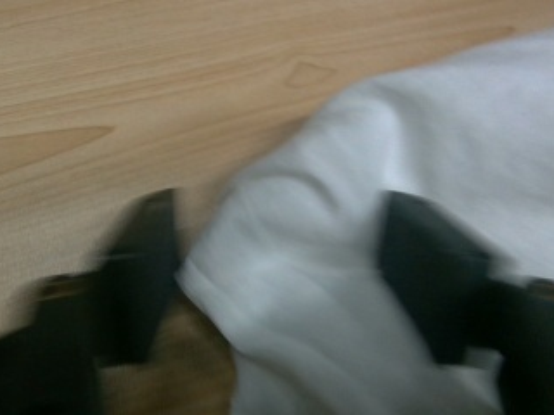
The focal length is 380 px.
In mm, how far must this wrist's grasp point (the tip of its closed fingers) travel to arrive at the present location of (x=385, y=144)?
43

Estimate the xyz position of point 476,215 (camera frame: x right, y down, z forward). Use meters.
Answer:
(0.060, 0.002, 0.118)

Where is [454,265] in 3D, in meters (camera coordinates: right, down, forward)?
(0.034, 0.011, 0.076)

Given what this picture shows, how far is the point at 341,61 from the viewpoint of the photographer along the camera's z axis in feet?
0.481

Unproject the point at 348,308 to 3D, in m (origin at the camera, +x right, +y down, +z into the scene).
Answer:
(0.017, 0.025, 0.093)

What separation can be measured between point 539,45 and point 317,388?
6.65 inches

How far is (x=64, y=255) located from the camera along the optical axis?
9.8 centimetres

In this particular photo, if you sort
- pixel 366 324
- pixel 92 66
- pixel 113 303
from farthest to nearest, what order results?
pixel 92 66 → pixel 366 324 → pixel 113 303

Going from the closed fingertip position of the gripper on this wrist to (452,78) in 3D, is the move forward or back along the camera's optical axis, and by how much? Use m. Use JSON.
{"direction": "forward", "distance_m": 0.028}

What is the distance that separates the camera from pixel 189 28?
5.53 inches

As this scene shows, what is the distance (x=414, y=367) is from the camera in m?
0.088

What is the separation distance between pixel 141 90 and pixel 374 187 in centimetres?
8.3

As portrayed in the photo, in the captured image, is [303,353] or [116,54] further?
[116,54]

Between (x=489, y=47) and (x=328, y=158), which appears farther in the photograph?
(x=489, y=47)

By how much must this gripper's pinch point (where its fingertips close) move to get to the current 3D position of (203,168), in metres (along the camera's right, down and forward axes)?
(-0.024, -0.019, 0.004)

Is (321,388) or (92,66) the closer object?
(321,388)

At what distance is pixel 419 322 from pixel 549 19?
0.558 ft

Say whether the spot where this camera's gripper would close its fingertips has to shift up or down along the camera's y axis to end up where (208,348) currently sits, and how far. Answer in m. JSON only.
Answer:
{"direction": "down", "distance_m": 0.025}

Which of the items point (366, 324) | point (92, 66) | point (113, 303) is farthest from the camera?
point (92, 66)

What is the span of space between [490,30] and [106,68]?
0.160 metres

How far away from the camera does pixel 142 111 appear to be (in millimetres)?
122

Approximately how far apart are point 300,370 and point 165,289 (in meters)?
0.036

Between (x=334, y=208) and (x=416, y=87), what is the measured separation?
0.065 metres

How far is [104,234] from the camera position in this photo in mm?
103

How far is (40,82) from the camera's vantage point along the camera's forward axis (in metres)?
0.120

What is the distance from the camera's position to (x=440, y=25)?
165 millimetres

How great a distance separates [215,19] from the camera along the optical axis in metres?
0.145
